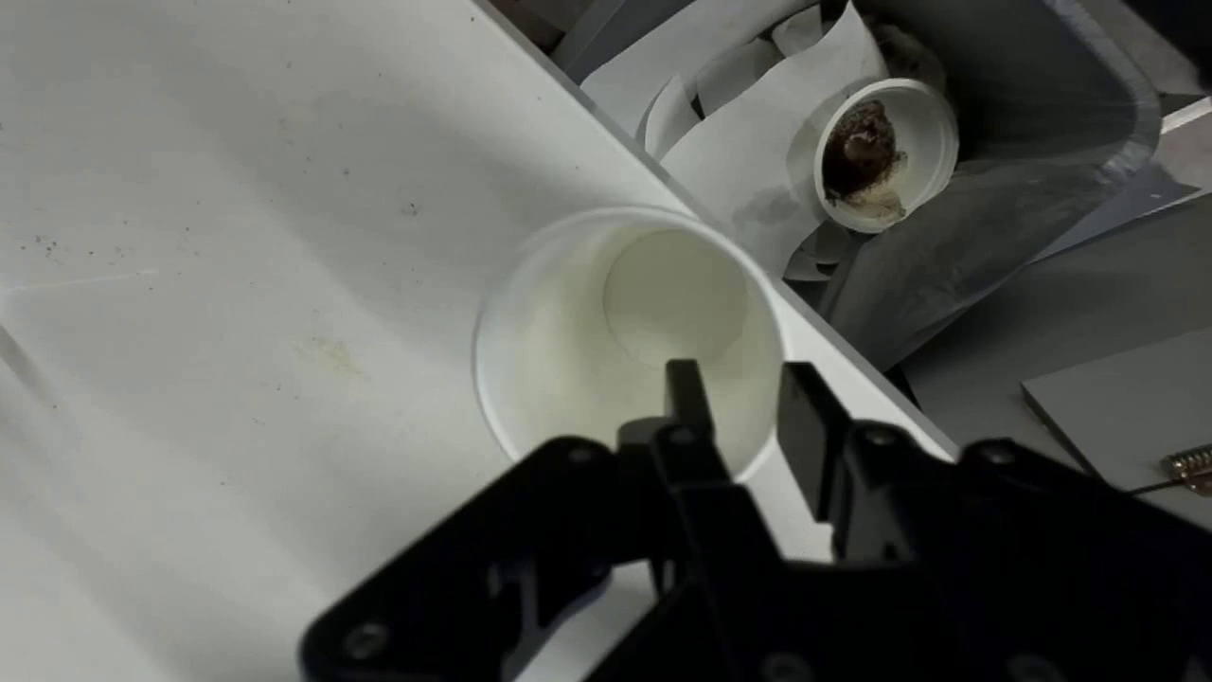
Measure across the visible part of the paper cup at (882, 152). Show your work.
Real span ≈ 15.8 cm
Endpoints: (818, 200), (949, 104)
Span in pixels = √((949 - 818)² + (200 - 104)²) = 162 px
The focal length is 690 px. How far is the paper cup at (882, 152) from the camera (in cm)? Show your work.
Depth = focal length · real span / span in pixels = 690 · 15.8 / 162 = 67.3 cm
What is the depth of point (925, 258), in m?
0.585
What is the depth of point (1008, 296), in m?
0.760
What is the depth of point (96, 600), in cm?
43.0
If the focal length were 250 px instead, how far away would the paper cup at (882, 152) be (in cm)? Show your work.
Depth = focal length · real span / span in pixels = 250 · 15.8 / 162 = 24.4 cm
